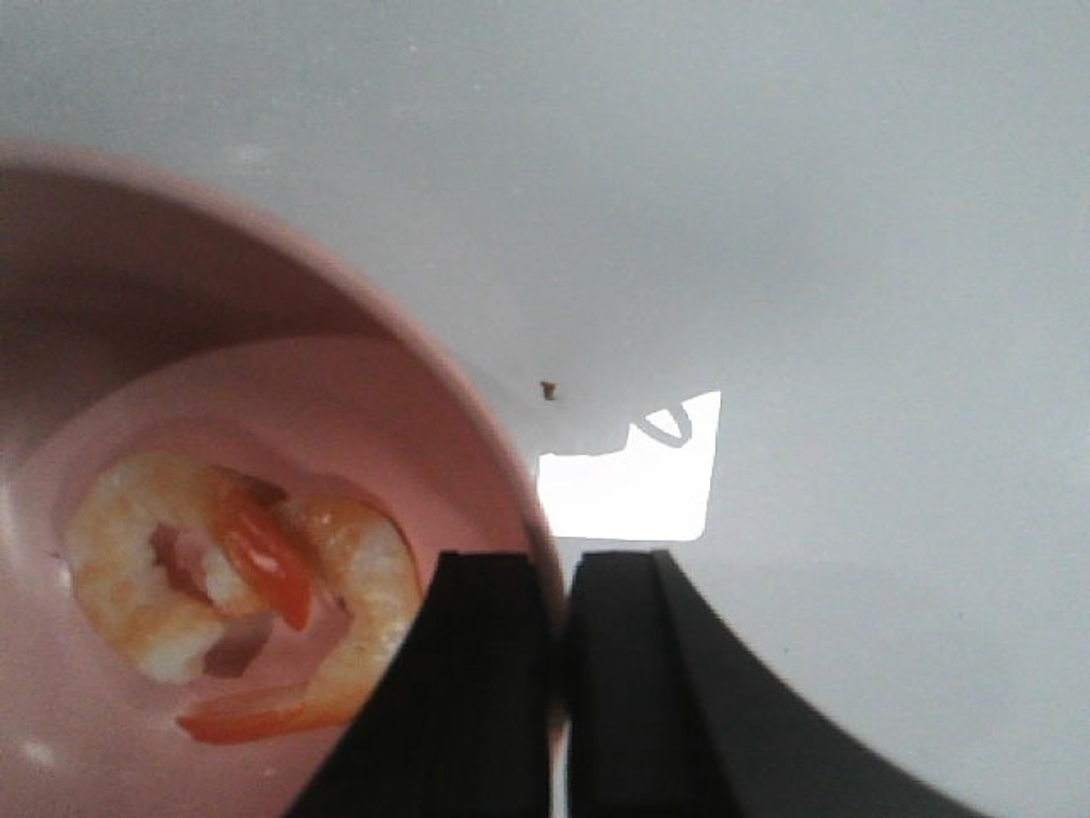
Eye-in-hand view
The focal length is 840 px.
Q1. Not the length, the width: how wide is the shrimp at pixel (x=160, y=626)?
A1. 3.8 centimetres

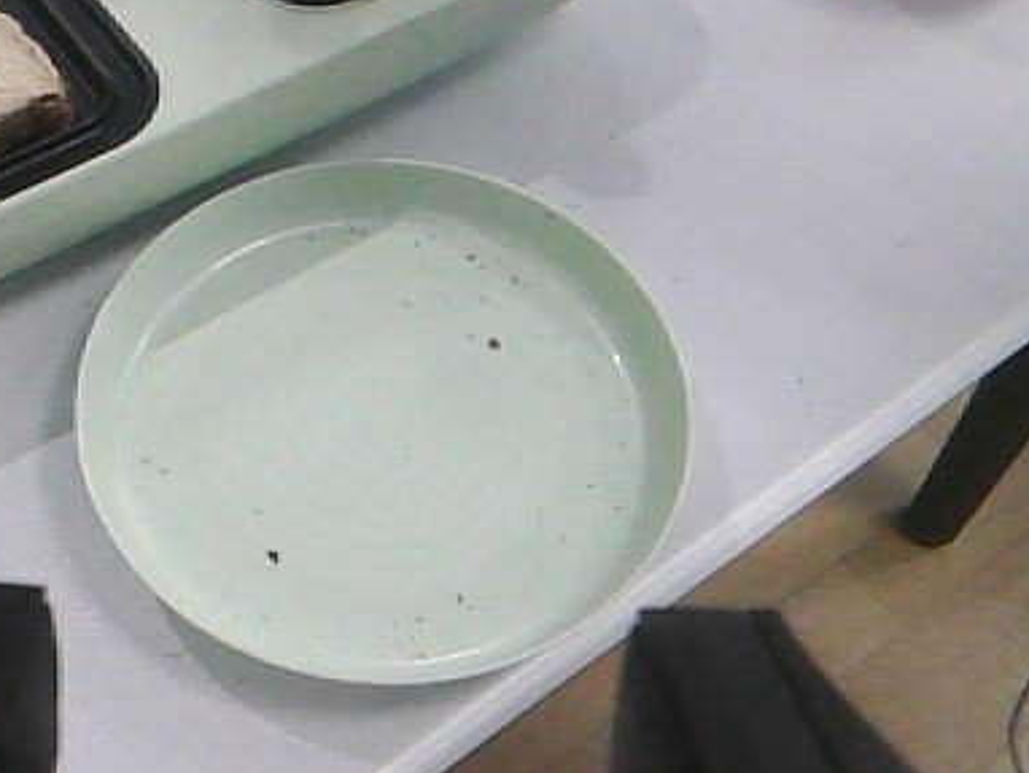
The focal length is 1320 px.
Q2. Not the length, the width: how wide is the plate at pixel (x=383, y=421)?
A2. 18.3 centimetres

